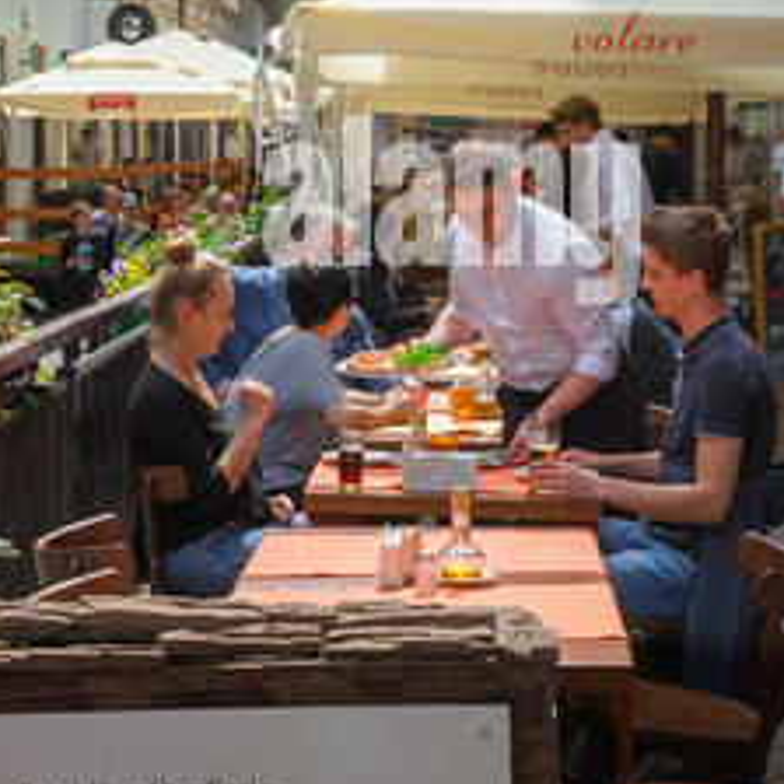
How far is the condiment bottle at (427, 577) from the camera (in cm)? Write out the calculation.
Edges: (426, 554), (425, 600)
True span ≈ 10.2 cm
Apparent span = sqrt((426 - 425)^2 + (600 - 554)^2) = 46 px
Focal length ≈ 2030 px
Depth = focal length * true span / apparent span = 2030 * 10.2 / 46 = 450.1 cm
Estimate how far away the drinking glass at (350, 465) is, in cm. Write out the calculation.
Edges: (351, 432), (351, 490)
True span ≈ 16.8 cm
Apparent span = 490 - 432 = 58 px
Depth = focal length * true span / apparent span = 2030 * 16.8 / 58 = 588.0 cm
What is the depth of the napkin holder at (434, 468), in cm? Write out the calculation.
Edges: (400, 470), (477, 475)
True span ≈ 22.0 cm
Apparent span = sqrt((477 - 400)^2 + (475 - 470)^2) = 77 px
Depth = focal length * true span / apparent span = 2030 * 22.0 / 77 = 580.0 cm
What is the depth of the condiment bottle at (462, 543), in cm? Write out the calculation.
Edges: (462, 487), (462, 587)
True span ≈ 22.6 cm
Apparent span = 587 - 487 = 100 px
Depth = focal length * true span / apparent span = 2030 * 22.6 / 100 = 458.8 cm
